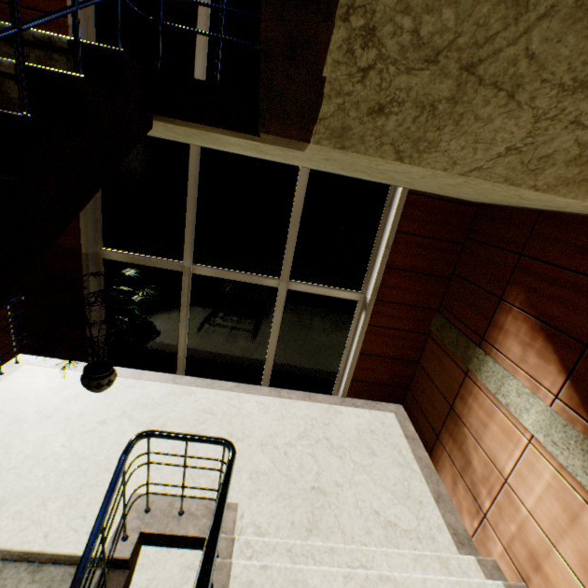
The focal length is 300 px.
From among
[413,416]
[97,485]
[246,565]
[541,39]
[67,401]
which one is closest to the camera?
[541,39]

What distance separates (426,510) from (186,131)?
4.38 m

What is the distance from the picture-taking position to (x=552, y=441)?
8.10ft

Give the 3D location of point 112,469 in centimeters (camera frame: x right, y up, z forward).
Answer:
(-190, -183, 314)

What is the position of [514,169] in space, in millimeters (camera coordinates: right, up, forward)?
(1068, 604, 1445)

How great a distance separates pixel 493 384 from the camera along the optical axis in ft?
10.4

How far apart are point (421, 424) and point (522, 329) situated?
2151 mm

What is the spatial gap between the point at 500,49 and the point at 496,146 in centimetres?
46

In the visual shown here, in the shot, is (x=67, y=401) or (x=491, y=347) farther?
(x=67, y=401)

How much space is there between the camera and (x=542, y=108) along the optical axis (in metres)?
1.12

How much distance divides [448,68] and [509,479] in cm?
345

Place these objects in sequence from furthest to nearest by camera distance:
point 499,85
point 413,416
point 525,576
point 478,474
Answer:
point 413,416 > point 478,474 > point 525,576 > point 499,85

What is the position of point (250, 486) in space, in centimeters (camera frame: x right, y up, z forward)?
(-47, -208, 323)

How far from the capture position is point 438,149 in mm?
1391

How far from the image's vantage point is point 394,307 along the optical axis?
439cm

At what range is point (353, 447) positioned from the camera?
3993 mm

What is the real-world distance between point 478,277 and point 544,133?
2.80 metres

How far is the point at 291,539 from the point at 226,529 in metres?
0.62

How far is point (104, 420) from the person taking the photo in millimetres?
3666

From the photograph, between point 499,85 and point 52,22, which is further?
point 52,22

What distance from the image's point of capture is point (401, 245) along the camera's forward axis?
4.06 meters

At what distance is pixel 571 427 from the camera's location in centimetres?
234

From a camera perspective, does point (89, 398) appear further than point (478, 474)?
Yes
